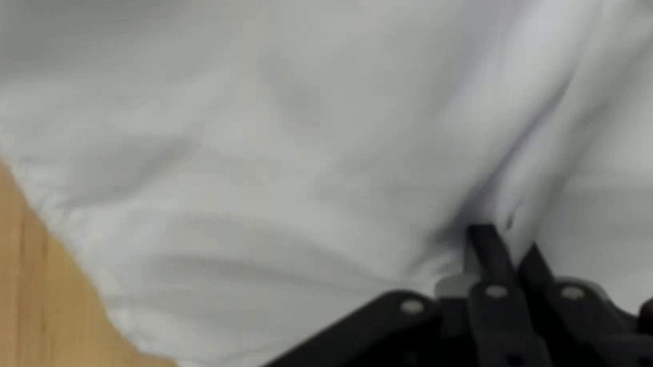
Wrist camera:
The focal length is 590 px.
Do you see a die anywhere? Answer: no
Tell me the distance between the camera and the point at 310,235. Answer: 16.7 centimetres
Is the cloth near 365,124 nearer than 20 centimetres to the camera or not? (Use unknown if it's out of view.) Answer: yes
